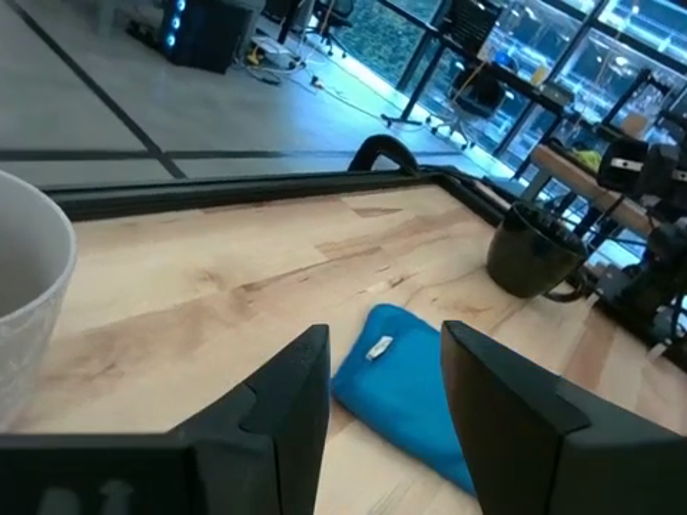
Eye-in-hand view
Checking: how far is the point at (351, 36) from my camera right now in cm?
529.4

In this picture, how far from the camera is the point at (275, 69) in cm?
446.3

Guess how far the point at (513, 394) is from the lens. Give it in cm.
7.0

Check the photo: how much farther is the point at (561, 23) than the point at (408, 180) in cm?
358.0

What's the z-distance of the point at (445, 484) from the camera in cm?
29.8

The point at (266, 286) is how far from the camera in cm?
37.4

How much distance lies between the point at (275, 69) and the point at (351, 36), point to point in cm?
132.3

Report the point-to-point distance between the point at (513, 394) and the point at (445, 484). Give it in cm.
26.3

